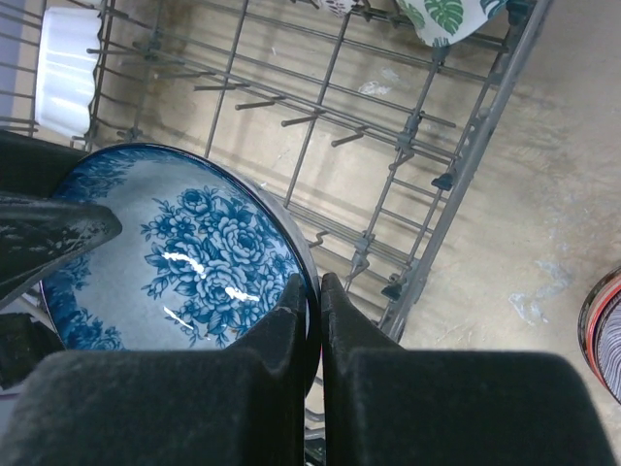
**Nearer to camera: the surface at <68, 241>, or the surface at <75, 126>?**
the surface at <68, 241>

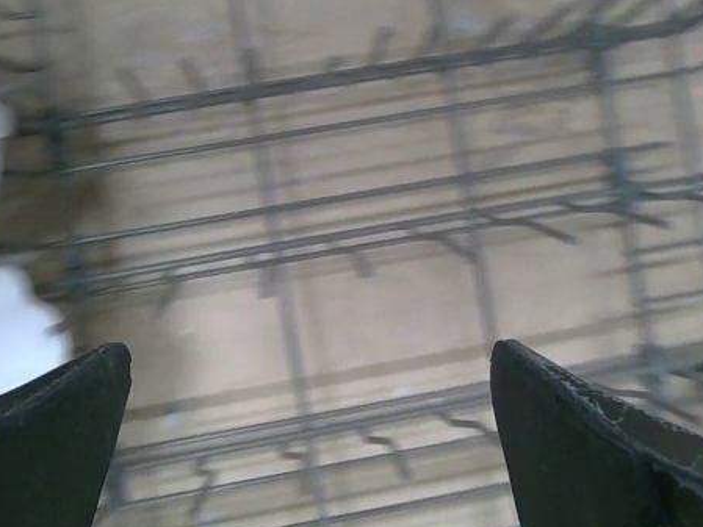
**Nearer to camera: the surface at <548, 313>, or the surface at <107, 429>?**
the surface at <107, 429>

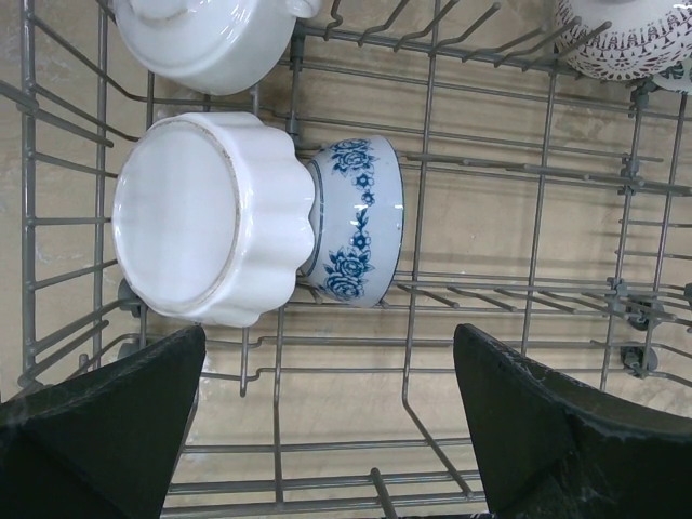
**Nearer to camera: the surface at <455, 32>, or the surface at <279, 257>?**
the surface at <279, 257>

